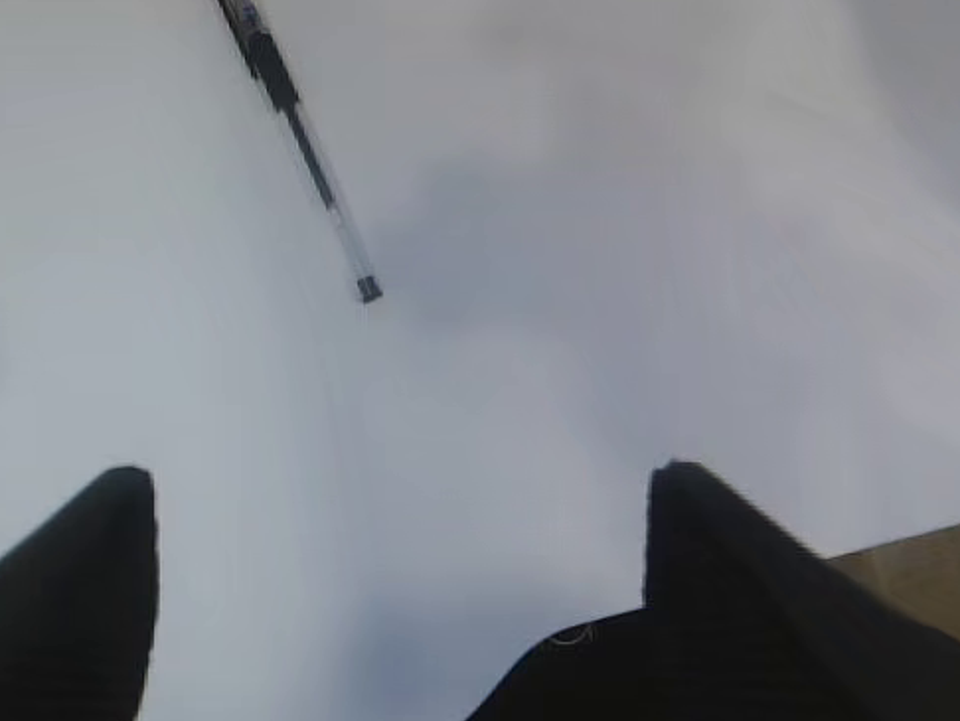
In the wrist camera image, does the gripper need to move up or down to point straight at the pen at (255, 42)? up
Horizontal alignment with the pen at (255, 42) requires moving which way, left or right? left
What is the projected distance from the fingertips to the pen at (255, 42) along the approach direction? 286 mm
